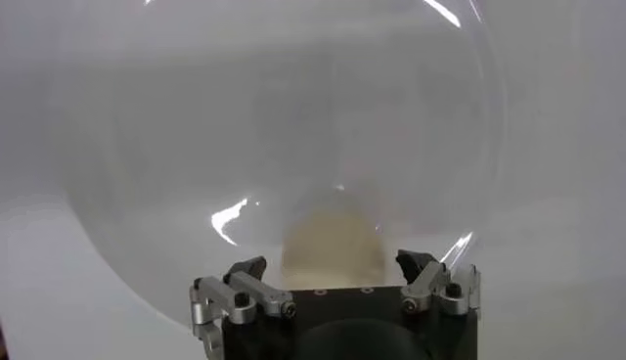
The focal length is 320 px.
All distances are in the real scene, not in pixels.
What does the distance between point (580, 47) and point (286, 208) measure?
277 millimetres

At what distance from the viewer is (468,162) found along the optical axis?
0.256 m

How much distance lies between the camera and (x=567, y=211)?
279 millimetres

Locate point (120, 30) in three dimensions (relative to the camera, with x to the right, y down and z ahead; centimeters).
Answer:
(-12.6, -10.0, 20.5)

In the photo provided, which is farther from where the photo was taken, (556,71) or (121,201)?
(556,71)

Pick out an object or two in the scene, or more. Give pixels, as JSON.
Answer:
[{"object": "bun", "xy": [331, 249]}]

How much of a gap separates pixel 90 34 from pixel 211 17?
0.255ft

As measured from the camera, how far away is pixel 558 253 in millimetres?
282

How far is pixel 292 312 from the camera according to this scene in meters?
0.144

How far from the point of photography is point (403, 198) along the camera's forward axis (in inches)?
9.94

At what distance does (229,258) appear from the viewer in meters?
0.240

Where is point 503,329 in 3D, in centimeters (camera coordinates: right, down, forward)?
(16.6, 12.6, 28.2)

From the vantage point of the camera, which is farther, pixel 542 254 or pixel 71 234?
pixel 542 254

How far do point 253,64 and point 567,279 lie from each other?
323 millimetres

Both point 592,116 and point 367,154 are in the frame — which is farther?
point 592,116

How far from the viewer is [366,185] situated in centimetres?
24.8

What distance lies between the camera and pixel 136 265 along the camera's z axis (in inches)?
9.00

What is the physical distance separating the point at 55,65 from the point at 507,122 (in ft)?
1.095
